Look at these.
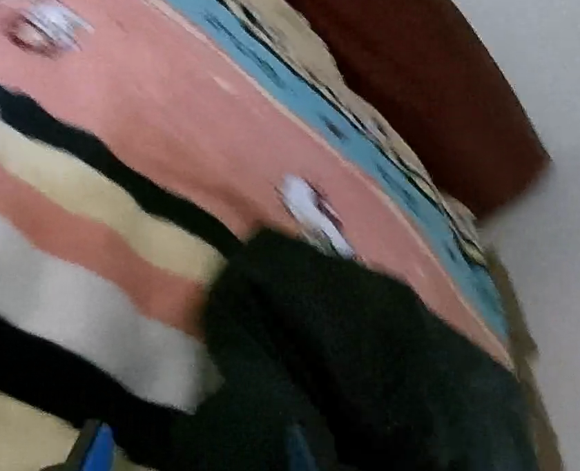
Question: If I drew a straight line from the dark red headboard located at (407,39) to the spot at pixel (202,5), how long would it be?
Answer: 2.5 ft

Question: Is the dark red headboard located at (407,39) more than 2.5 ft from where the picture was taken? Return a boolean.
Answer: True

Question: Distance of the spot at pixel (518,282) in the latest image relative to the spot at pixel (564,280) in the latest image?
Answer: 0.7 ft

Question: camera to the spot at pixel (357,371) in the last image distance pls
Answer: 0.7 ft

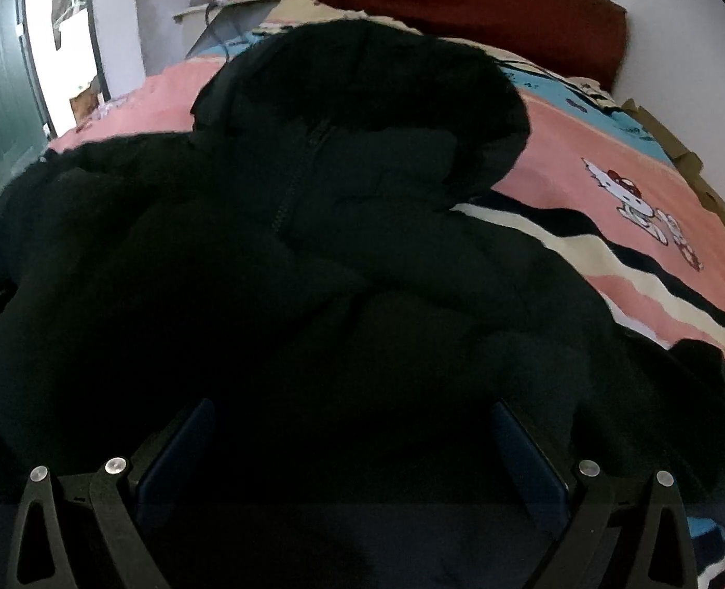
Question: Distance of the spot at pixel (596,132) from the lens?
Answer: 1.9 ft

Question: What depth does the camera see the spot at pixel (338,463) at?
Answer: 0.3 ft

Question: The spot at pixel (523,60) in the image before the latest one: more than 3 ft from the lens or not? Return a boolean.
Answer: True

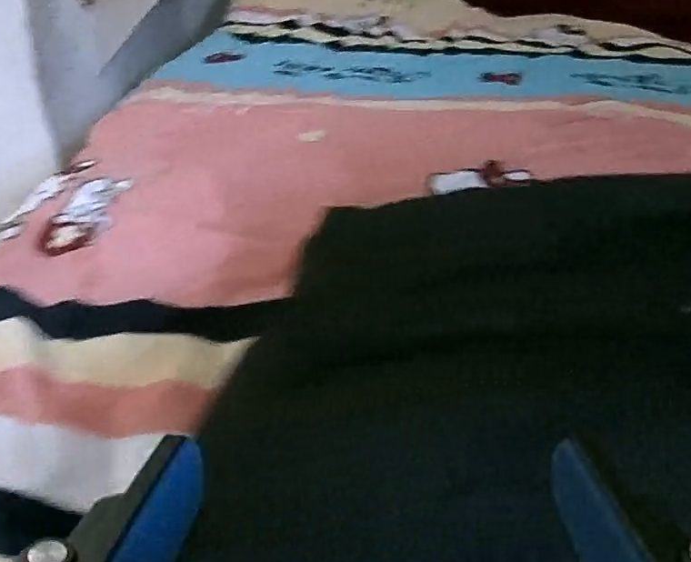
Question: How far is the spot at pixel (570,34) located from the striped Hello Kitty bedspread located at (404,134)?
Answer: 2.4 ft

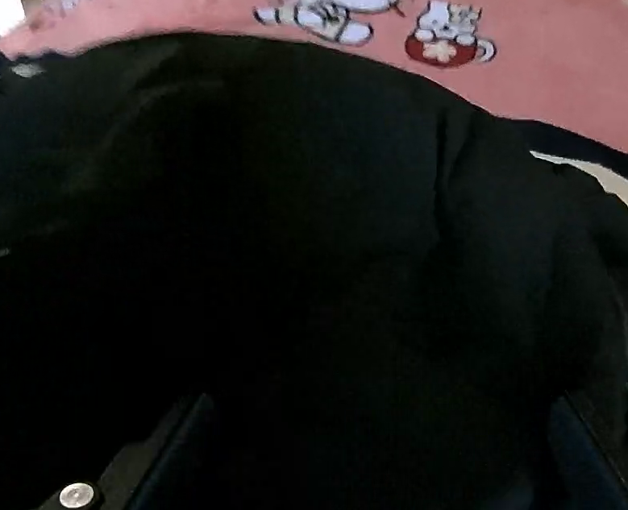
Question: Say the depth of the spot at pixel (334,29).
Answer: 1.5 ft

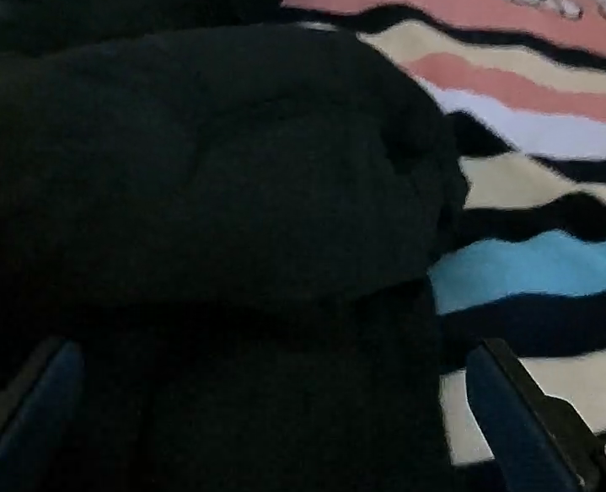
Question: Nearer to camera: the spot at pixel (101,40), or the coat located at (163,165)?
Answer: The coat located at (163,165)

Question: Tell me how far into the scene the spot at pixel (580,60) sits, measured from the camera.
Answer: 1.4 ft

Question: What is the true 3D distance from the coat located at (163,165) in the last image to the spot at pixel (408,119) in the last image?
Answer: 0.4 ft

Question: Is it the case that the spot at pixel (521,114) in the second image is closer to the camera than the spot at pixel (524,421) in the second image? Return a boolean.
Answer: False

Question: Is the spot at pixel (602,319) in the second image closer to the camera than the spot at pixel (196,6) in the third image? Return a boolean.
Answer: True

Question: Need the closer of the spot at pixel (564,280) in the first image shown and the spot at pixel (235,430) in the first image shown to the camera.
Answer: The spot at pixel (235,430) in the first image shown

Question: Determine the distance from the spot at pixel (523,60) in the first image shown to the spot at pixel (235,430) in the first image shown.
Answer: 5.9 ft

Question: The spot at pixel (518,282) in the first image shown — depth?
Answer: 4.8 ft

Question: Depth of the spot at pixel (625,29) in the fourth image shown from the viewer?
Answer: 1.5 ft

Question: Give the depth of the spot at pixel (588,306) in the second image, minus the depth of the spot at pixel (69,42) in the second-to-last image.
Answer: -1.0 ft

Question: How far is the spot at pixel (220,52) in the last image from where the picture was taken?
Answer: 0.8 ft

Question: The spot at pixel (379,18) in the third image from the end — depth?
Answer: 3.8 ft

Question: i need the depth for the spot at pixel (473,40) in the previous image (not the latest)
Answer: 1.4 ft

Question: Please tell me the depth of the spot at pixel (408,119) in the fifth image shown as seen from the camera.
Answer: 0.8 ft

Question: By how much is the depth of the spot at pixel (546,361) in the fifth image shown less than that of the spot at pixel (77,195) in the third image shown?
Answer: 1.1 ft

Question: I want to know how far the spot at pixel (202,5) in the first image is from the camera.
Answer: 2.8 ft

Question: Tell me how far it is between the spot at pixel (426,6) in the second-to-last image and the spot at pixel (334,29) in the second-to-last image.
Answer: 0.4 ft

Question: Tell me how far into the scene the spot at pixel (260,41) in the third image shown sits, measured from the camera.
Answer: 3.4 ft

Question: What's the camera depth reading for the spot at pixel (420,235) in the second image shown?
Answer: 0.6 ft

